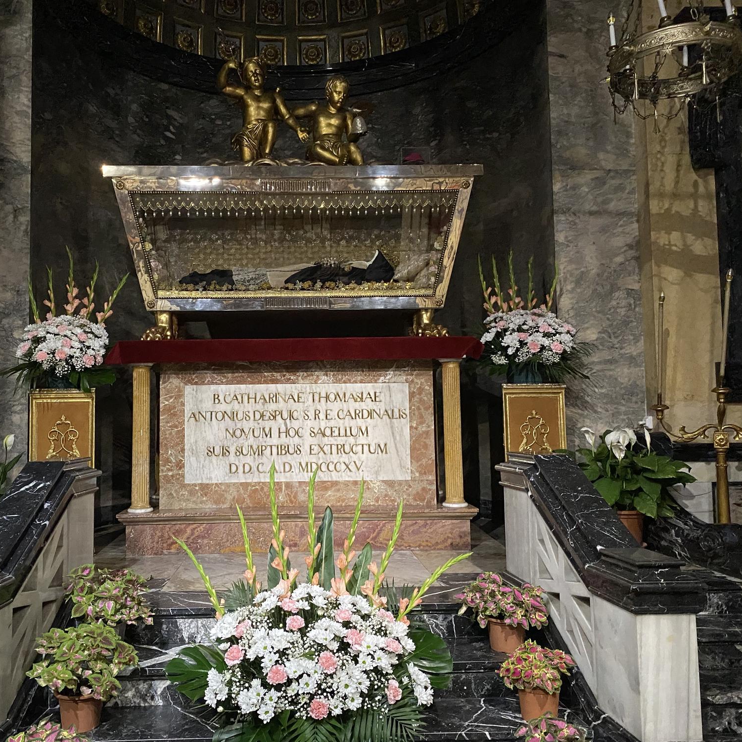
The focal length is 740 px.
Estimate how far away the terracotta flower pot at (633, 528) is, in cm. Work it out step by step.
Endpoints: (617, 511), (642, 543)
Actual size ≈ 30.3 cm
Size in the image = √((642 − 617)² + (543 − 511)²) = 41 px
Depth = focal length × actual size ÷ size in the image = 740 × 30.3 ÷ 41 = 546.9 cm
